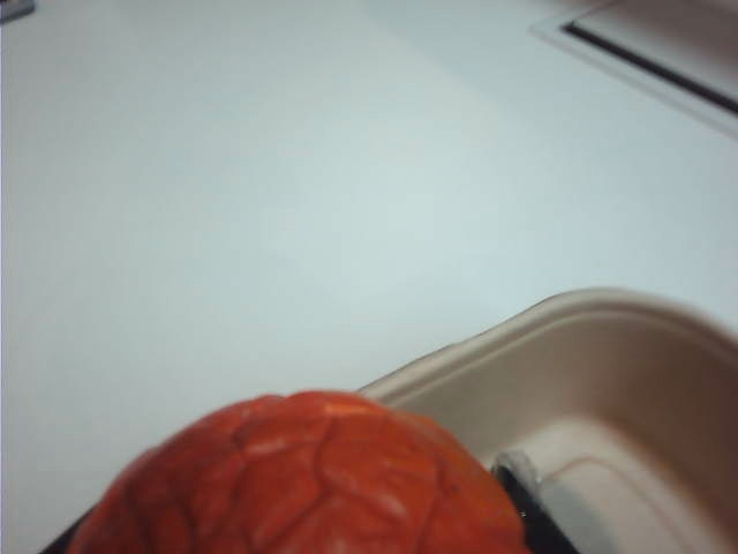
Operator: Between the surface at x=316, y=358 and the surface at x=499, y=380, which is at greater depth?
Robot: The surface at x=316, y=358.
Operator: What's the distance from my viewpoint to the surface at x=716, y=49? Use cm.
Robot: 32.7 centimeters.
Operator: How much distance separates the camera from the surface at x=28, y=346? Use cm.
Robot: 21.9 centimeters.
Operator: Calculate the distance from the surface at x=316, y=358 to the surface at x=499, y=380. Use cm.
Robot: 7.2 centimeters.
